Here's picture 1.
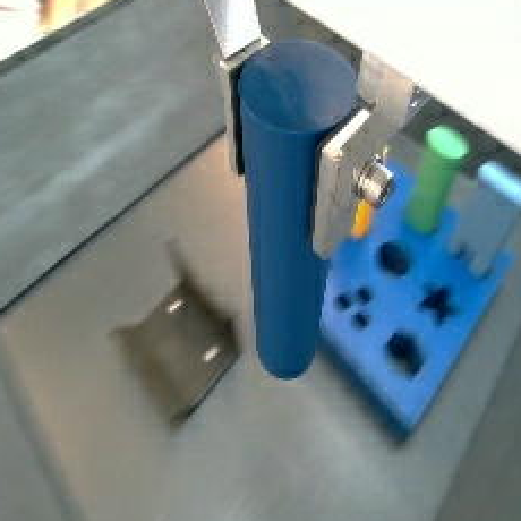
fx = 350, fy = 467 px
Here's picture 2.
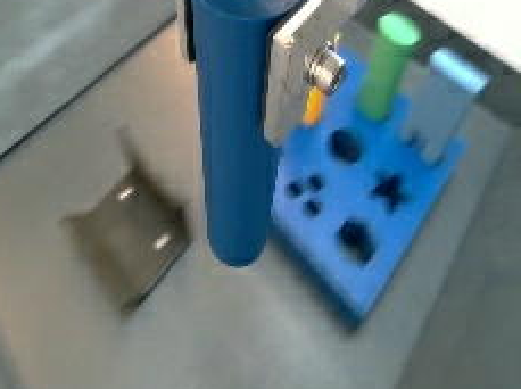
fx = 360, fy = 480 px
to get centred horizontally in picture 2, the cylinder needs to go left.
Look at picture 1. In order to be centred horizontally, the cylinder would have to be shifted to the left.
